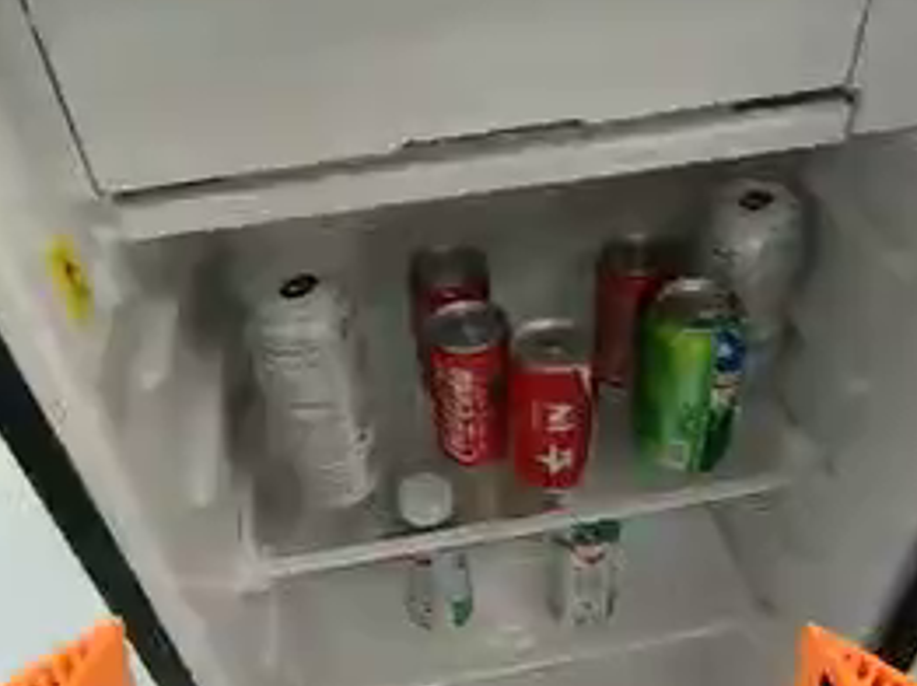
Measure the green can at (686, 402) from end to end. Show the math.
Real span ≈ 12.5 cm
Edges: (680, 472), (699, 277)
Span in pixels = √((699 - 680)² + (472 - 277)²) = 196 px
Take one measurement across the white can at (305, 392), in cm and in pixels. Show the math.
Real span ≈ 6.2 cm
Edges: (264, 401), (367, 381)
Span in pixels = √((367 - 264)² + (401 - 381)²) = 105 px
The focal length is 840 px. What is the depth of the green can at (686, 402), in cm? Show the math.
Distance = focal length · real span / span in pixels = 840 · 12.5 / 196 = 53.6 cm
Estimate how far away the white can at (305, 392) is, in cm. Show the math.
Distance = focal length · real span / span in pixels = 840 · 6.2 / 105 = 49.6 cm
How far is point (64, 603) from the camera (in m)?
1.010
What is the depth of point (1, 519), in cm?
111.8
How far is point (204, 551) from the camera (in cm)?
46.4
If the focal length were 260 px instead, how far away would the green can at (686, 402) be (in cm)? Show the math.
Distance = focal length · real span / span in pixels = 260 · 12.5 / 196 = 16.6 cm
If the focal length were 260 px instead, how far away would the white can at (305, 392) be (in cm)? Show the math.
Distance = focal length · real span / span in pixels = 260 · 6.2 / 105 = 15.4 cm
